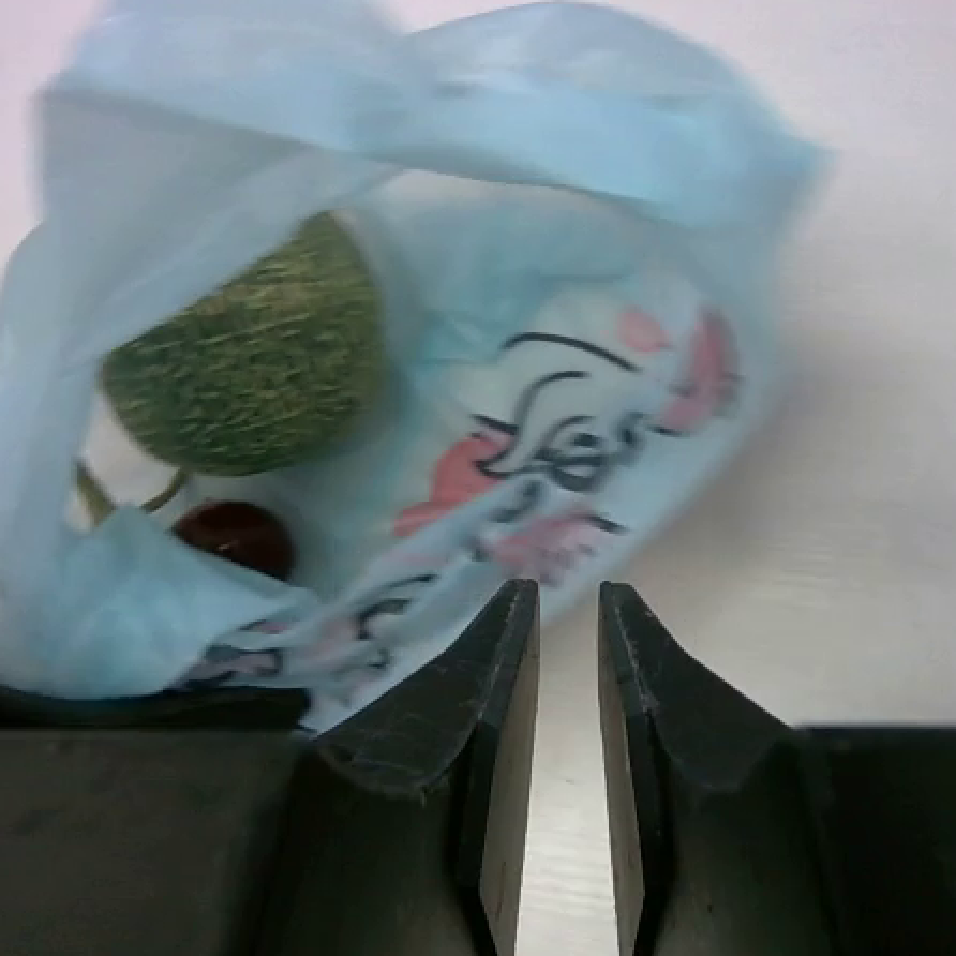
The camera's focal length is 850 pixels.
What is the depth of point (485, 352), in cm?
33.2
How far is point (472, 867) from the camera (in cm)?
6.2
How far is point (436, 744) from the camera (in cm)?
7.7
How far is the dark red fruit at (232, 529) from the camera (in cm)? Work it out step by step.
Real size ≈ 4.3 cm
Edge pixels: (188, 512), (295, 553)
Size in the image = sqrt((295 - 188)^2 + (553 - 512)^2) = 115 px
Distance from the camera = focal length * real size / size in the image = 850 * 4.3 / 115 = 31.8 cm
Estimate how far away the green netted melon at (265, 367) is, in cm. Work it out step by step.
Real size ≈ 9.7 cm
Edge pixels: (144, 449), (375, 294)
Size in the image = sqrt((375 - 144)^2 + (449 - 294)^2) = 278 px
Distance from the camera = focal length * real size / size in the image = 850 * 9.7 / 278 = 29.7 cm
